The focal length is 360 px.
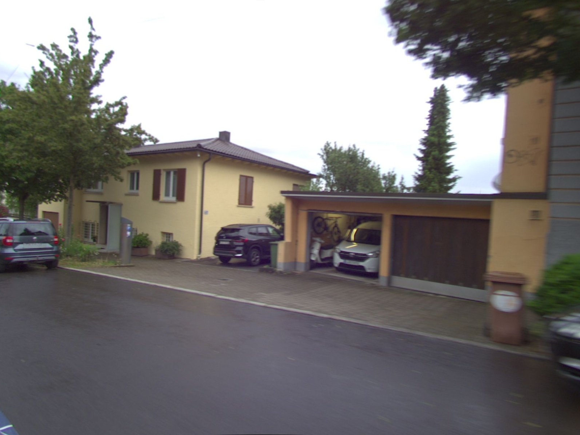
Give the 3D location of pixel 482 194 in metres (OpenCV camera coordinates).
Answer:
(4.52, -0.53, 8.94)

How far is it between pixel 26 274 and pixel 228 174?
9696mm

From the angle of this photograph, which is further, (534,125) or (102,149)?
(102,149)

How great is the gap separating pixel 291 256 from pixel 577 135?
8.02 metres

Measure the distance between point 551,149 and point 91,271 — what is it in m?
12.9

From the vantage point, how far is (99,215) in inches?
785

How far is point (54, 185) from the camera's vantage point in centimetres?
1597

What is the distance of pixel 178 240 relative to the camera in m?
16.6

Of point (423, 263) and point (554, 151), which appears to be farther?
point (423, 263)

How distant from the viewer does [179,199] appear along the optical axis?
1648 centimetres

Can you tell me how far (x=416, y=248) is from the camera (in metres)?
10.8

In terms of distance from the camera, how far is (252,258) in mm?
14129

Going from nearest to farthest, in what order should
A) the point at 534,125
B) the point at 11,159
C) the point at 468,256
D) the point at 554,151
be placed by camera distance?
the point at 554,151 → the point at 534,125 → the point at 468,256 → the point at 11,159

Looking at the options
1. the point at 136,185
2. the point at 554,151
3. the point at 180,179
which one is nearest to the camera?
the point at 554,151

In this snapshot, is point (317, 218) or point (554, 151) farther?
point (317, 218)

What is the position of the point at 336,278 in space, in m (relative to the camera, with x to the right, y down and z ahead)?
(1.47, 1.91, 11.80)

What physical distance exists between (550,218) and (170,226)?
14322mm

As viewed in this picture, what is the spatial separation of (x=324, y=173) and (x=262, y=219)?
19.3 ft

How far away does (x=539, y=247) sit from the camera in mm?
8234

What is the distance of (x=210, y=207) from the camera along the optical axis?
16.7 meters

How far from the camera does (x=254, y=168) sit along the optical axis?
19.4 m

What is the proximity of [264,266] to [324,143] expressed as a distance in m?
12.8

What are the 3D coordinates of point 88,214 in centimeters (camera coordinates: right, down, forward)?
(-1235, -21, 2125)
